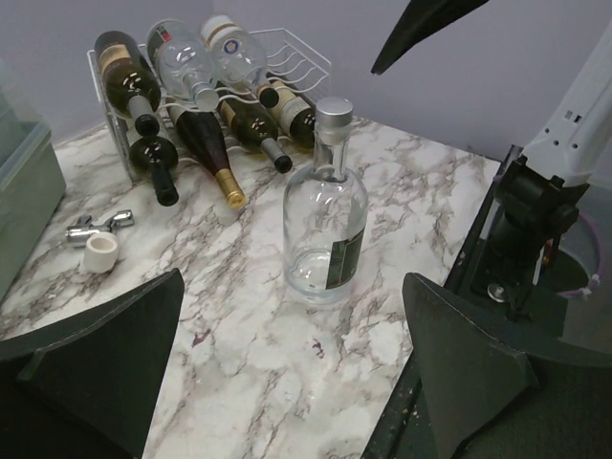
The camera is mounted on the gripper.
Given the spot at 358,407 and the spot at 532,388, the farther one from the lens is the spot at 358,407.
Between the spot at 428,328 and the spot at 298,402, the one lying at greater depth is the spot at 298,402.
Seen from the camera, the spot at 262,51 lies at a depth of 63.1 centimeters.
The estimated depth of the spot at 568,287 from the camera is 49.5 centimeters.
